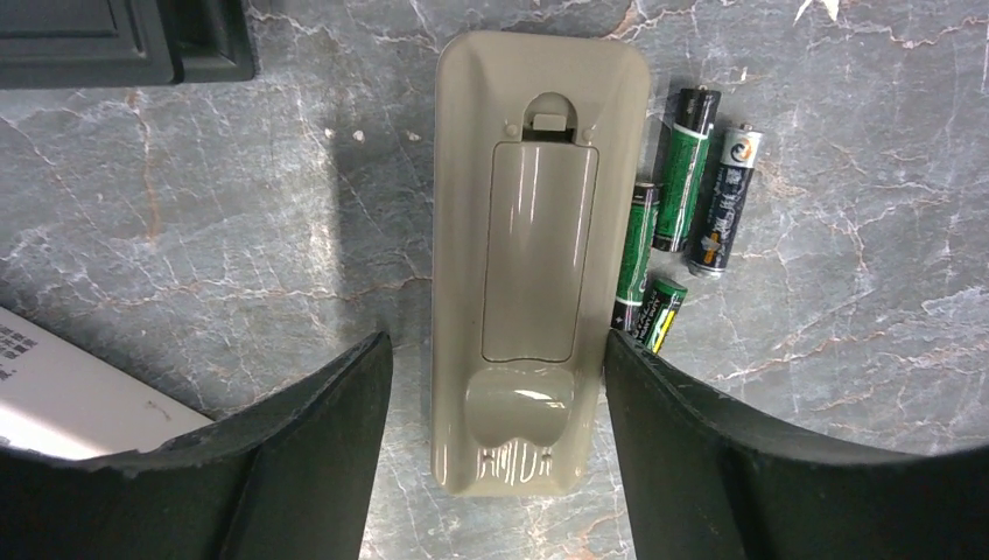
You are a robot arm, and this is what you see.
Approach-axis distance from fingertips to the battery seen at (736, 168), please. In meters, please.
approx. 0.026 m
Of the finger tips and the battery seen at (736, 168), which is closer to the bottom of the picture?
the finger tips
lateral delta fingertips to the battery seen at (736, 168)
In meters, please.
0.064 m right
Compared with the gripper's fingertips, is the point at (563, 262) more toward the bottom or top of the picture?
top
